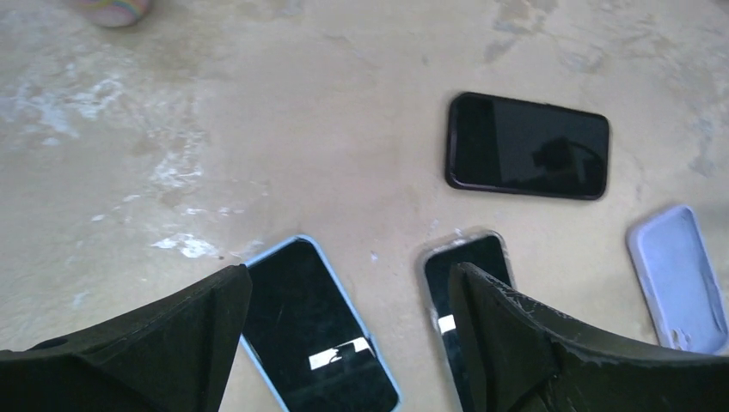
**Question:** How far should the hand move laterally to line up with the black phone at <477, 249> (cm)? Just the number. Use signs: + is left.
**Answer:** -9.1

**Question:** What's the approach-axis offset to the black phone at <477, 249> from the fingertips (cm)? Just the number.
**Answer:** 8.8

